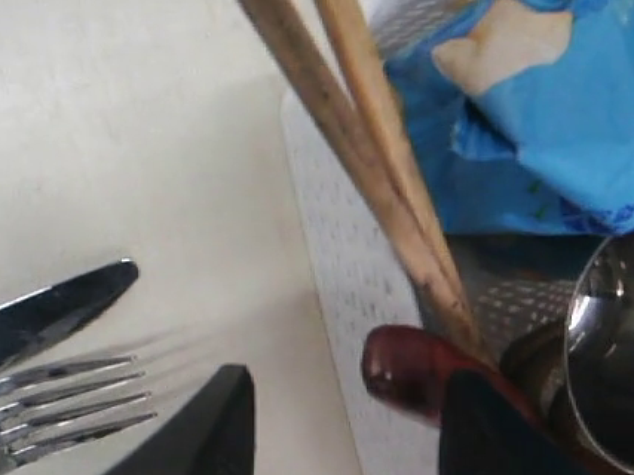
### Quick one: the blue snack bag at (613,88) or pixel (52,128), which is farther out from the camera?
That's pixel (52,128).

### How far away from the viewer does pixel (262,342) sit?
Roughly 0.227m from the viewpoint.

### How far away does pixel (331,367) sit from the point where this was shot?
About 0.234m from the camera.

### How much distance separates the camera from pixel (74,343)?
Close to 0.211m.

